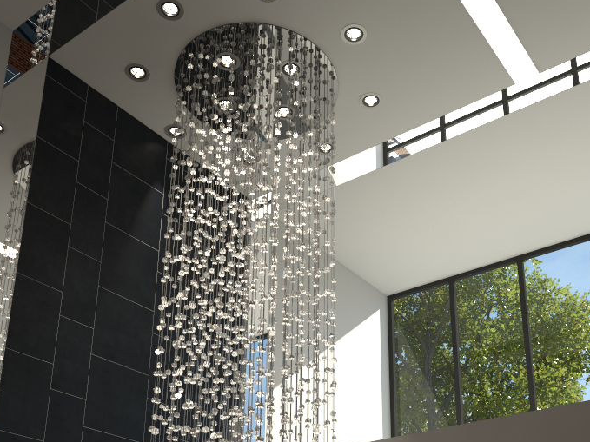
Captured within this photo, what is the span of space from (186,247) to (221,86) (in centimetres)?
167

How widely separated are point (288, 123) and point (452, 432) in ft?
8.57

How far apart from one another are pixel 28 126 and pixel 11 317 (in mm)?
1489

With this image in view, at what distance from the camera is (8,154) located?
5.63m

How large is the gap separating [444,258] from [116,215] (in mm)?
4013

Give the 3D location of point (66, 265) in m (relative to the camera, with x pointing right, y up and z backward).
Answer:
(-1.67, -0.34, -5.66)

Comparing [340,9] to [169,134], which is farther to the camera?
[169,134]

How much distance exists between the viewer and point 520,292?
838 centimetres

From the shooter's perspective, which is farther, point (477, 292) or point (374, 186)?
point (477, 292)

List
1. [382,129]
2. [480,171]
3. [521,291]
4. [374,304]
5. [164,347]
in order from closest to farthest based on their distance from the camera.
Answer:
[164,347]
[382,129]
[480,171]
[521,291]
[374,304]

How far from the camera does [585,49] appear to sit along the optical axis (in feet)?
19.8

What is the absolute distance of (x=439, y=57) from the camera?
6.15 meters

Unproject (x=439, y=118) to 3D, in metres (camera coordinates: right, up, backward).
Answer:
(1.24, 0.85, -6.73)

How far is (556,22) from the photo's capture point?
583cm

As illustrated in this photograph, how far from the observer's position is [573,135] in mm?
6857

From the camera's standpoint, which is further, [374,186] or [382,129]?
[374,186]

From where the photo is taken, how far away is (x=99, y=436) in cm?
531

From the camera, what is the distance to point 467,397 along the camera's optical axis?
26.9ft

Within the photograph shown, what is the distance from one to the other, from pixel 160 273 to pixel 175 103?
4.38 feet

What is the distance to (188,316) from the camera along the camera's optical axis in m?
6.50

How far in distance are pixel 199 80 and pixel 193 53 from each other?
411 mm

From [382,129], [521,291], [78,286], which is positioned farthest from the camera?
[521,291]

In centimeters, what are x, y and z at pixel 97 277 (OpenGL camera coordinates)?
(-150, -44, -586)
